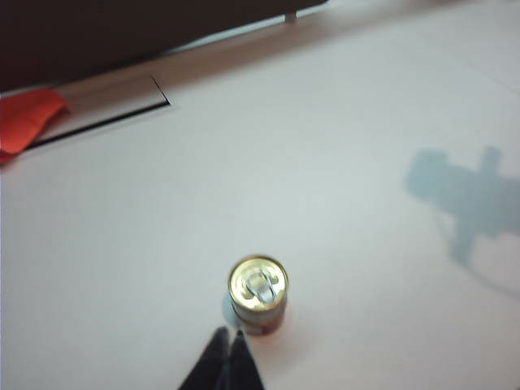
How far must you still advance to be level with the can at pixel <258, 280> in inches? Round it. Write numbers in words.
seven inches

